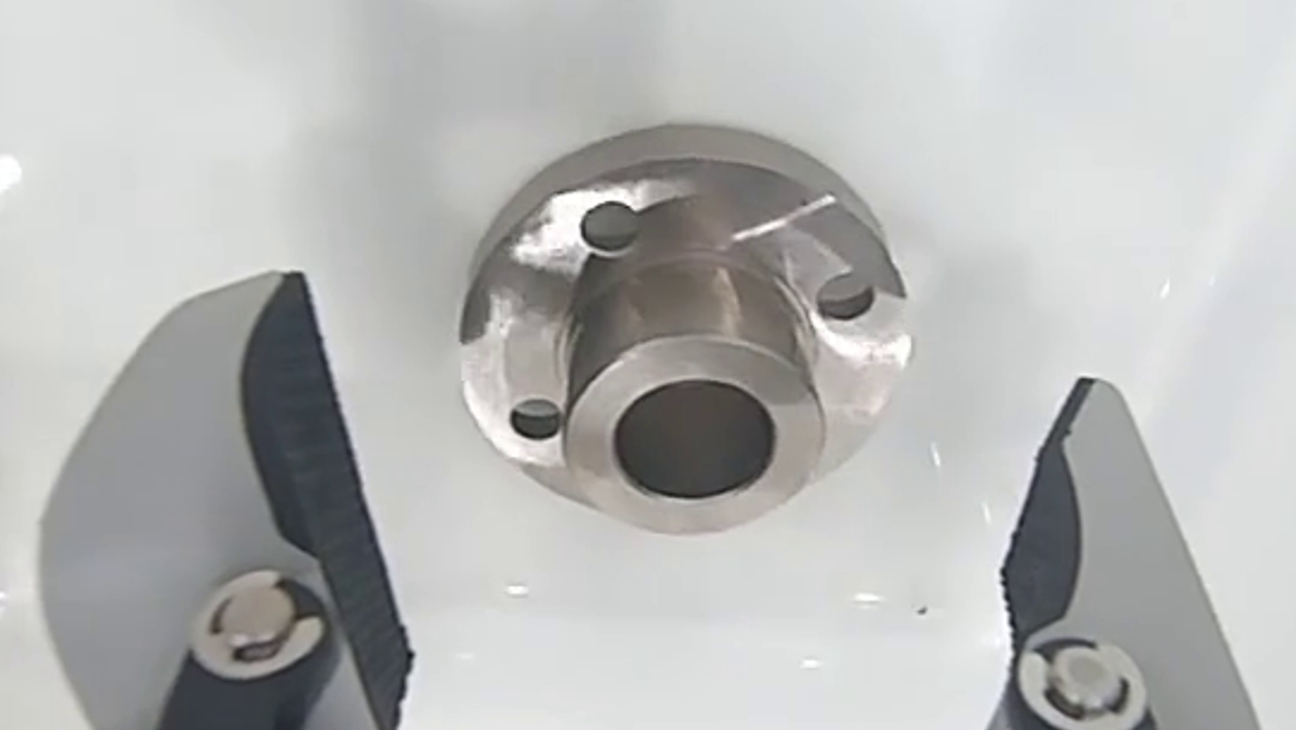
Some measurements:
The physical width of the steel flange hub comes out to 53 millimeters.
The steel flange hub sits 125 millimeters from the camera.
